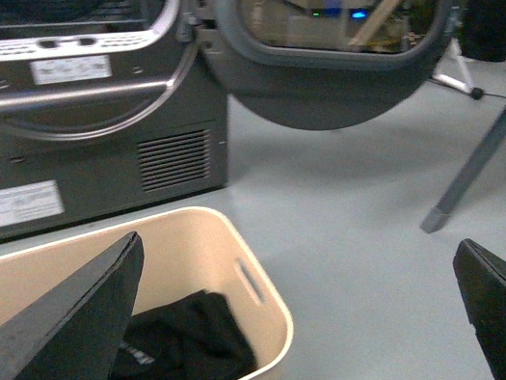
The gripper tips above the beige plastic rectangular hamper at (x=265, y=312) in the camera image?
Yes.

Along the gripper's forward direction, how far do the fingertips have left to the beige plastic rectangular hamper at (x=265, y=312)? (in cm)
To be level with the beige plastic rectangular hamper at (x=265, y=312), the gripper must still advance 24.4 cm.

